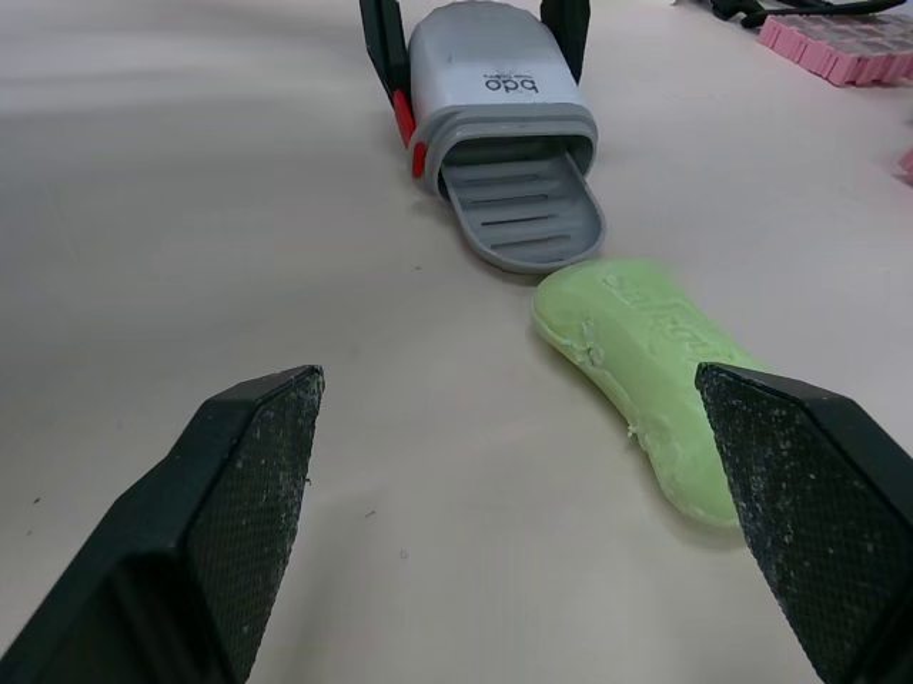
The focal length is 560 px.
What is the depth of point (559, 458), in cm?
14.7
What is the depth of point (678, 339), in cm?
14.7
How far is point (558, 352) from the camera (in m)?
0.173
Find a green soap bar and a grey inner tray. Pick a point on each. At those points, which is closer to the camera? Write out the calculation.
Green soap bar: pixel (616, 317), depth ~ 15.3 cm
Grey inner tray: pixel (528, 213), depth ~ 21.6 cm
Depths: 15.3 < 21.6
Closer: green soap bar
